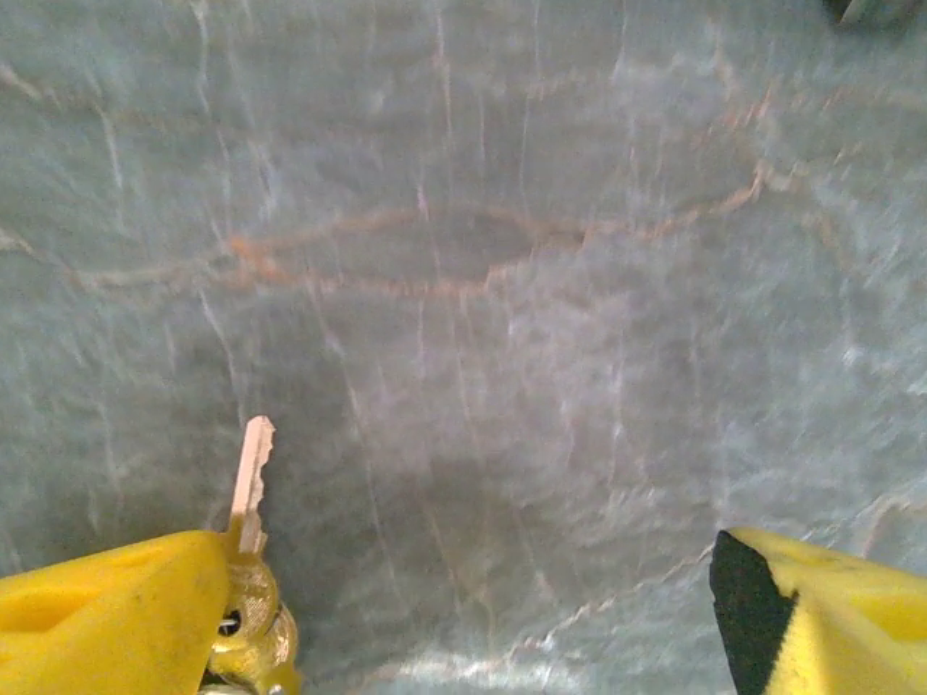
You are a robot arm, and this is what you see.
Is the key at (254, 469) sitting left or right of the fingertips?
left
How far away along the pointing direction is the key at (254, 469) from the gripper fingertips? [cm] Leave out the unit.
1.3
